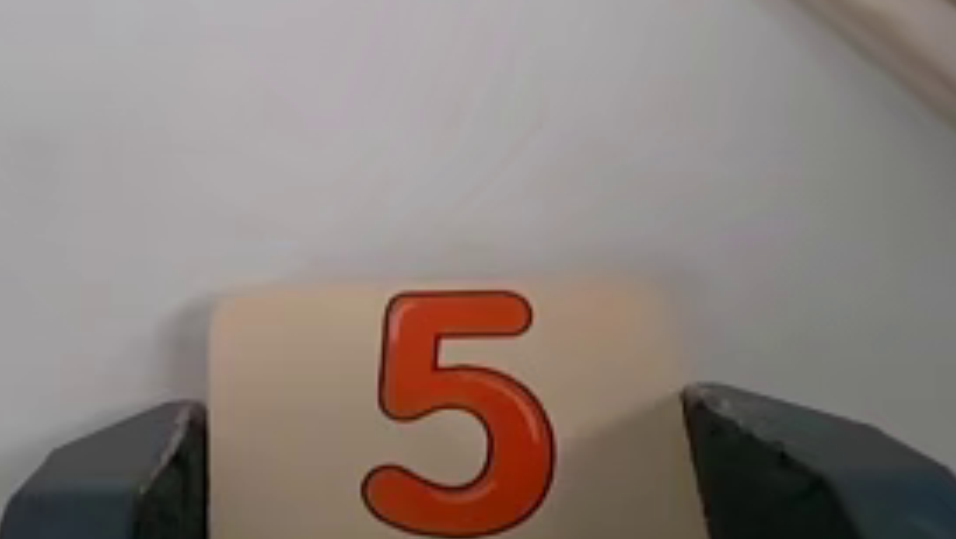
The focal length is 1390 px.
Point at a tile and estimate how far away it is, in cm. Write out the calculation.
Pixel: (425, 446)
Endpoints: (211, 460), (687, 442)
Span in the image = sqrt((687 - 211)**2 + (460 - 442)**2) = 476 px
Physical span ~ 3.4 cm
Distance from the camera = focal length * physical span / span in the image = 1390 * 3.4 / 476 = 9.9 cm
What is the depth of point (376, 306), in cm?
10.6
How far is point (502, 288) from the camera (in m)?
0.107
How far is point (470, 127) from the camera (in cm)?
12.9
